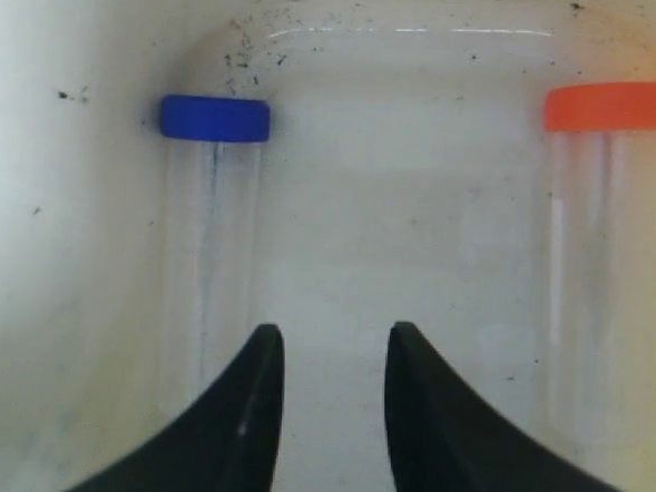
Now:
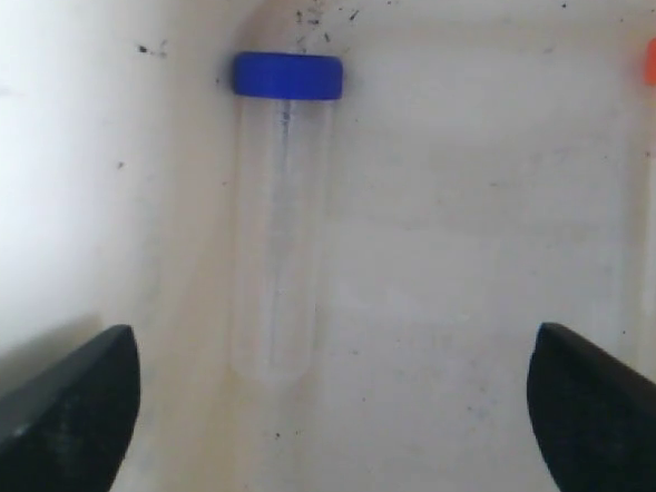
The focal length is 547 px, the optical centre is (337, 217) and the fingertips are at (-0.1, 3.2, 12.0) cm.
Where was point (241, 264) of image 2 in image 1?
[168, 304]
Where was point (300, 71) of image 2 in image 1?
[225, 115]
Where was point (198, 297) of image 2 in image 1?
[121, 340]
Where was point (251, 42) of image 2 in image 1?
[180, 84]
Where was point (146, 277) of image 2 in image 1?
[62, 323]
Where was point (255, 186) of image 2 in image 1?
[183, 226]
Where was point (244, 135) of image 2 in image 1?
[171, 176]
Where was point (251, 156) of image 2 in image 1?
[178, 196]
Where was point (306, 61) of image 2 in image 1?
[232, 105]
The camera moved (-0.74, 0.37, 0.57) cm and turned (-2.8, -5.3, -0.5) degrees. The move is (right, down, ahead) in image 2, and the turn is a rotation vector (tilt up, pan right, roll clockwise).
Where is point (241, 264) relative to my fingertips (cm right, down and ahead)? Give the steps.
Same point in image 1: (168, 304)
Lens distortion: small, but the point shifts too little to triangulate reliably
Estimated depth ≈ 19.7 cm
Right of the camera = (x - centre x) * depth / focal length = (241 - 337) * 19.7 / 547 = -3.5 cm
Down from the camera = (y - centre y) * depth / focal length = (264 - 217) * 19.7 / 547 = 1.7 cm
Offset = (right, down, depth) - fingertips = (-3.5, 1.7, 19.7) - (-0.1, 3.2, 12.0) = (-3.4, -1.5, 7.7) cm
Would closing now pinch that exact spot? no
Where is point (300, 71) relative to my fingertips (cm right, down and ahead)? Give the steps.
Same point in image 1: (225, 115)
Lens distortion: small
Corrected for the turn = (225, 115) rotated by (2.8, 5.3, 0.5) degrees = (277, 88)
Disparity in x = 277 - 300 = -23 px
Pixels from centre = 277 - 337 = -60 px
Depth = (focal length * move right - pixels from centre * move ahead) / disparity = (547 * (-0.74) - (-60) * 0.57) / (-23) = (-404.78 - (-34.2)) / (-23) = -370.58 / (-23) = 16.1 cm
Right of the camera = (x - centre x) * depth / focal length = (300 - 337) * 16.1 / 547 = -1.1 cm
Down from the camera = (y - centre y) * depth / focal length = (71 - 217) * 16.1 / 547 = -4.3 cm
Offset = (right, down, depth) - fingertips = (-1.1, -4.3, 16.1) - (-0.1, 3.2, 12.0) = (-1.0, -7.5, 4.1) cm
Would closing now pinch that exact spot? no
